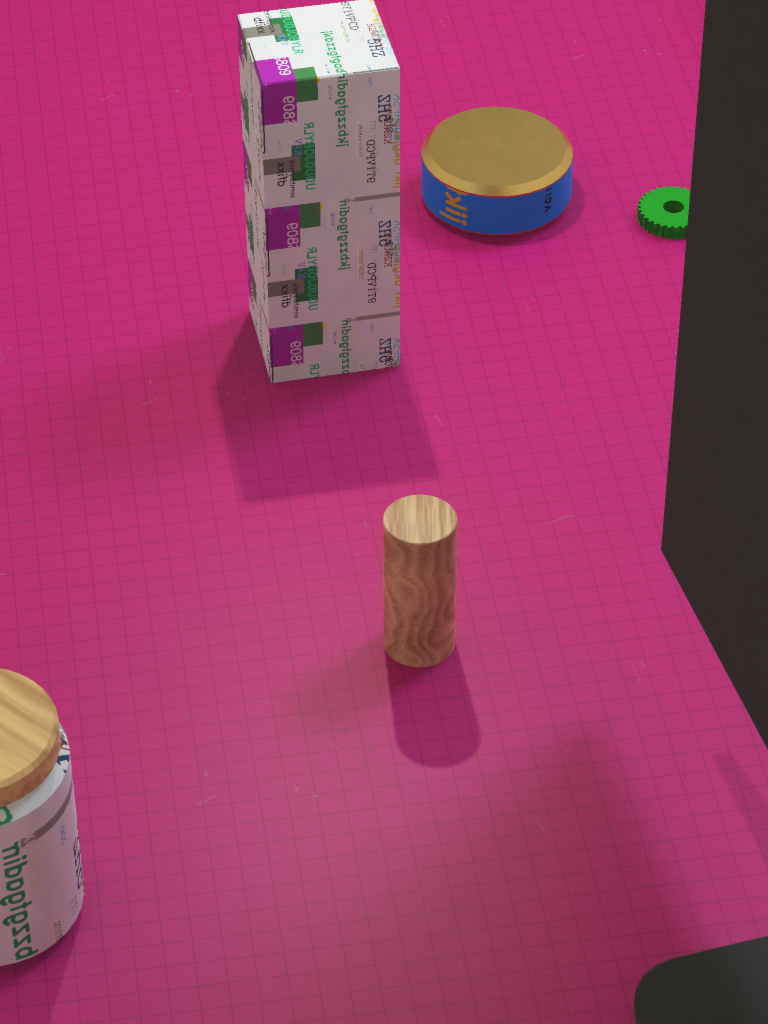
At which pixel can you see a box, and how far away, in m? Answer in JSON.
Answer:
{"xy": [321, 188], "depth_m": 1.490}

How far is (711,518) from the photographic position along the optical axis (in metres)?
1.283

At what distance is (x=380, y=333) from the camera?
156.1 cm

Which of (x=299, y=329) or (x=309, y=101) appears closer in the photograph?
(x=309, y=101)

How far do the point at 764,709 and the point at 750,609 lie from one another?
4.4 centimetres

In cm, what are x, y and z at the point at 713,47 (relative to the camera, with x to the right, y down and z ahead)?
(12.9, -18.2, 116.8)

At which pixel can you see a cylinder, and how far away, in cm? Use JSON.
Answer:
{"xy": [419, 580], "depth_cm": 137.3}

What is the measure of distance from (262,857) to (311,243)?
346 mm

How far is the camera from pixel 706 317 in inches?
48.76

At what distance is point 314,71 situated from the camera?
4.756 feet

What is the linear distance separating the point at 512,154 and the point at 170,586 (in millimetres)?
361

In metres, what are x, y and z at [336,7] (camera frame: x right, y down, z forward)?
(-0.024, -0.253, 1.492)

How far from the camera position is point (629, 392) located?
1562mm

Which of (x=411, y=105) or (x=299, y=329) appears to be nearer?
(x=299, y=329)

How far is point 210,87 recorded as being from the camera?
1774 mm

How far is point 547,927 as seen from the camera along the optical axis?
1.293m

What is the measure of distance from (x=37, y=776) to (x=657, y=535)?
1.294ft

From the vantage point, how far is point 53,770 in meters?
1.231

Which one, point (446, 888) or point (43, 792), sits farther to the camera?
point (446, 888)
